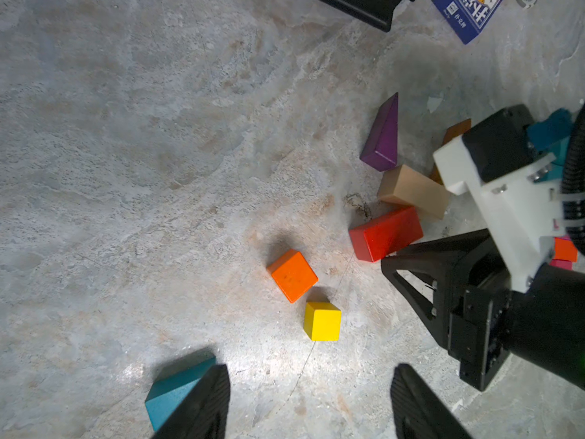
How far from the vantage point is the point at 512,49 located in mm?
306

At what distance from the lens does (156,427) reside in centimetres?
19.3

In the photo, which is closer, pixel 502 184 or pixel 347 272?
pixel 502 184

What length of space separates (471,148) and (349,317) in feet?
0.56

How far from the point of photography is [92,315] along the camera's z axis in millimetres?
205

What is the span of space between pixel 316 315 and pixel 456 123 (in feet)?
0.82

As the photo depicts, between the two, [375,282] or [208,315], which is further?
[375,282]

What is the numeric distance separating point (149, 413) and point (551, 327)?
0.27m

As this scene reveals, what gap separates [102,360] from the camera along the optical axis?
0.677ft

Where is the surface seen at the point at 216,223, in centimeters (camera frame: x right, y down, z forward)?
(-6.3, 0.4, 22.7)

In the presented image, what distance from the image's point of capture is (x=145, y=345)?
21.3 centimetres

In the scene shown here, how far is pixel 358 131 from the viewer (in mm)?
259

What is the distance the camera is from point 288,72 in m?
0.24

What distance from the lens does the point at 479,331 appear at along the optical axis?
153 millimetres

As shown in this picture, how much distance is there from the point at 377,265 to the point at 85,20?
0.30m

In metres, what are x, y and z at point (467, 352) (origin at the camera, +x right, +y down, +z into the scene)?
(0.114, 0.080, 0.162)

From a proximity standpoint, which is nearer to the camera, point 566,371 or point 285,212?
point 566,371
